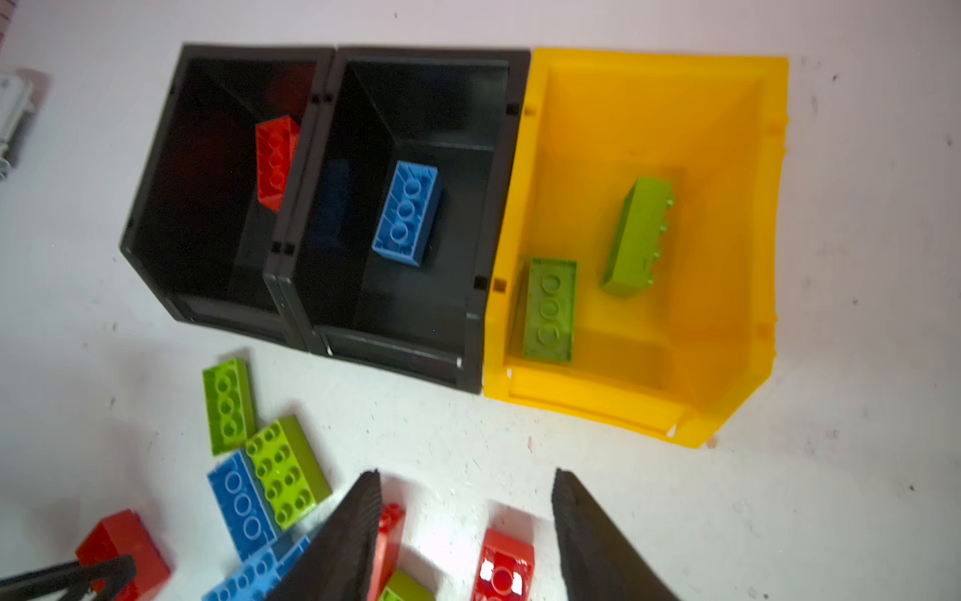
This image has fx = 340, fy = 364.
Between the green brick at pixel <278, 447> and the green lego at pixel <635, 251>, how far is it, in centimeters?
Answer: About 26.7 cm.
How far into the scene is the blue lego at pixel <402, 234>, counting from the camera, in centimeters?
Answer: 24.7 cm or so.
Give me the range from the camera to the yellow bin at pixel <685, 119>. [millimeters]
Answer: Somewhere near 190 mm.
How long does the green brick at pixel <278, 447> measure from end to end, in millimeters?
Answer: Looks like 63 mm.
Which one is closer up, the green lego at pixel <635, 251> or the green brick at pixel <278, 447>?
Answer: The green lego, I think.
